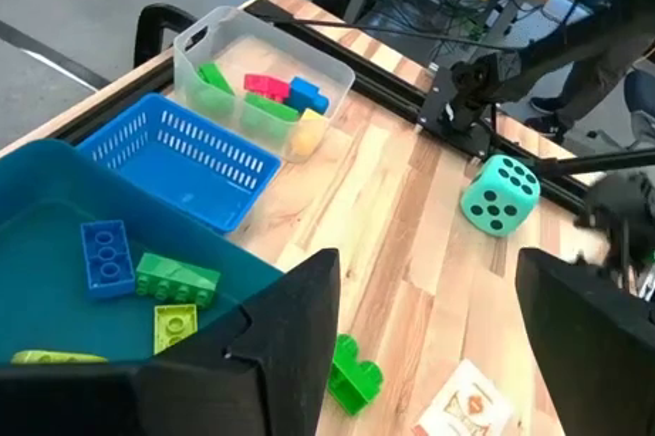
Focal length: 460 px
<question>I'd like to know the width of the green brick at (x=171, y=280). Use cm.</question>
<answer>3</answer>
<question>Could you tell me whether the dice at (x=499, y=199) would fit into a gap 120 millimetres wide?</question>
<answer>Yes.</answer>
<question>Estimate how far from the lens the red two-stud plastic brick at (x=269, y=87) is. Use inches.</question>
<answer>22</answer>
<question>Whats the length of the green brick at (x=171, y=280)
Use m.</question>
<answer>0.06</answer>
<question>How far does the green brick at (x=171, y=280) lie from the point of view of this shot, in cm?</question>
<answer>38</answer>
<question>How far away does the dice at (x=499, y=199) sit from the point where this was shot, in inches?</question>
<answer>24</answer>
